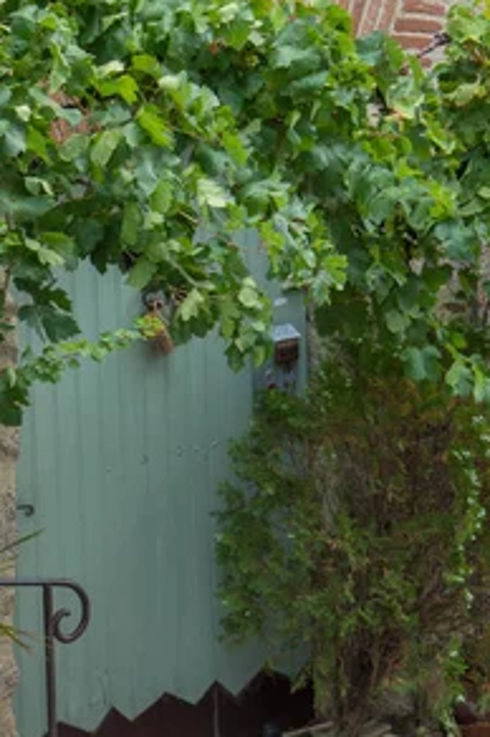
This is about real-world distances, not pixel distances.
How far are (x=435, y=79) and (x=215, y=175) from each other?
1220 mm

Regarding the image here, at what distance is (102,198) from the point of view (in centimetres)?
499

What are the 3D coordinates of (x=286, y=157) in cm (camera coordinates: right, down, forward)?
(10, -52, 541)

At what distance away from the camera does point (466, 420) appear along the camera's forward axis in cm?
650

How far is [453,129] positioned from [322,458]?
118 cm

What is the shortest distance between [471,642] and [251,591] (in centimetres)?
69

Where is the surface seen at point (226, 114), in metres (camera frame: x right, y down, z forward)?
(-0.04, -0.58, 4.98)

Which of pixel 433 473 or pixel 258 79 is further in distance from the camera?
pixel 433 473

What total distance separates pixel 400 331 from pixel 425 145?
513mm

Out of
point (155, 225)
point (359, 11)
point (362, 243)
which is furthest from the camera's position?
point (359, 11)

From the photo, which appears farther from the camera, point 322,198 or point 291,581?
point 291,581

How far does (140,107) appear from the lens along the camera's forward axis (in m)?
4.99

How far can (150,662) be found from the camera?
6.84 metres

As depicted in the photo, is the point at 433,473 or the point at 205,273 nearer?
the point at 205,273

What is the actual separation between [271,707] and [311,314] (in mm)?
1328

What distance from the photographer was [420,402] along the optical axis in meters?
6.52

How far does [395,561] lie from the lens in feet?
21.5

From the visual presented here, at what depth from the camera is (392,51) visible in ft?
18.2

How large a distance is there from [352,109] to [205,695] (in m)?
2.36

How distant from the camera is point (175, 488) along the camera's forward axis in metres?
6.88

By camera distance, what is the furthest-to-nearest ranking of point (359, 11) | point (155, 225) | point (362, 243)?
point (359, 11), point (362, 243), point (155, 225)

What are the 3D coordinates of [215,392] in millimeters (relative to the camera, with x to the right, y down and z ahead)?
(-93, 77, 6923)

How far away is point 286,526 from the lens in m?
6.78
